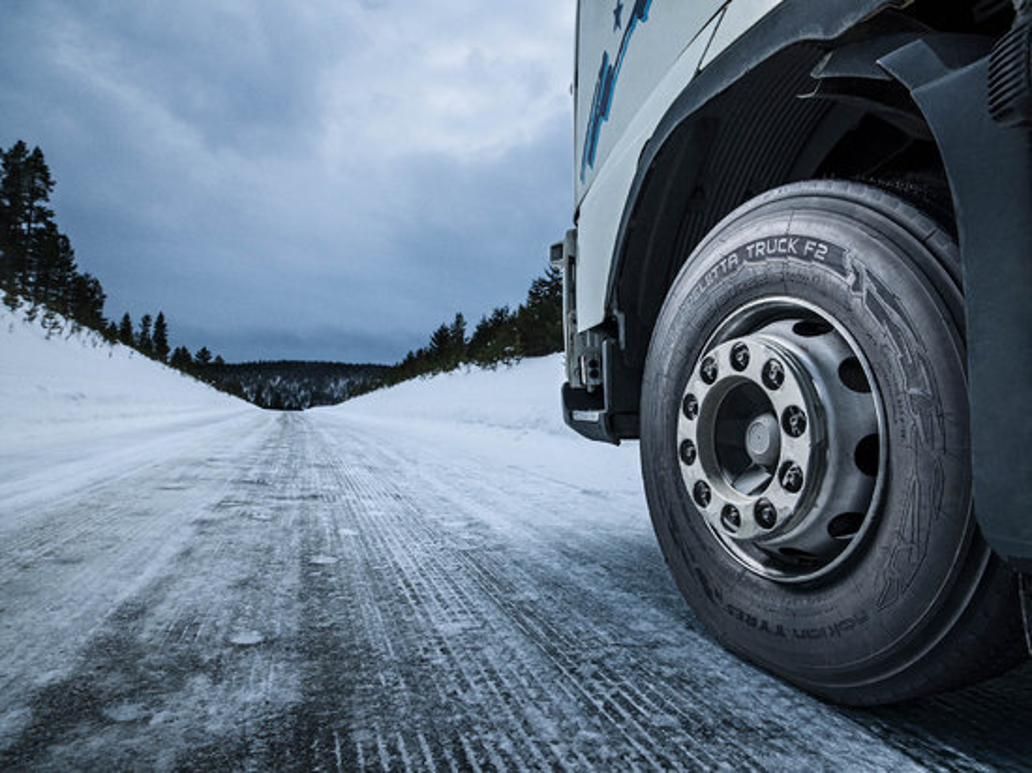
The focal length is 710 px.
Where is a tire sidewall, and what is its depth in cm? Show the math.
Pixel: (912, 423)
Endpoints: (807, 197), (841, 682)
Size in the image = sqrt((841 - 807)^2 + (682 - 197)^2) = 486 px
Physical size: about 100.0 cm
Depth = focal length * physical size / size in the image = 710 * 100.0 / 486 = 146.1 cm
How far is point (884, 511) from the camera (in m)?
1.442
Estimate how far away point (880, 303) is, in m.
1.455
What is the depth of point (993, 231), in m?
1.374
